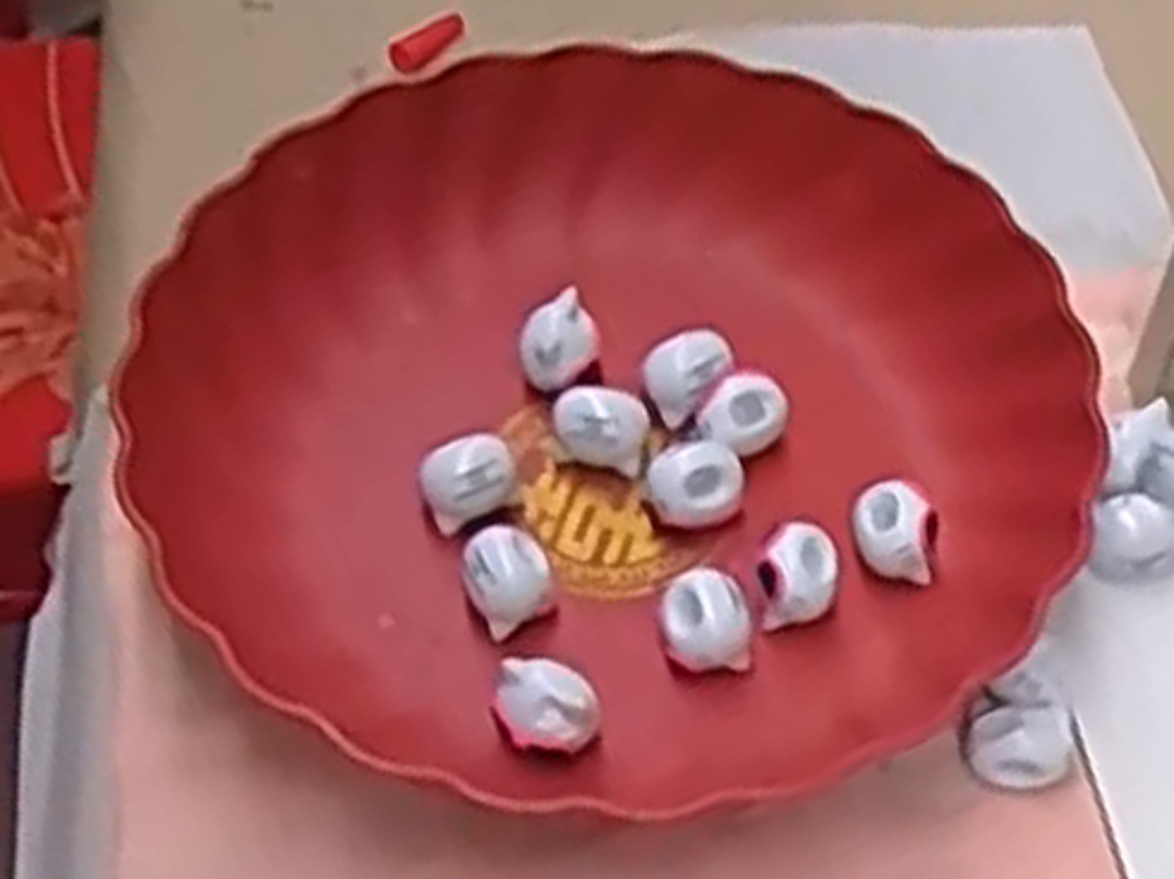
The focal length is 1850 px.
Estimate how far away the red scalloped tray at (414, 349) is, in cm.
50.0
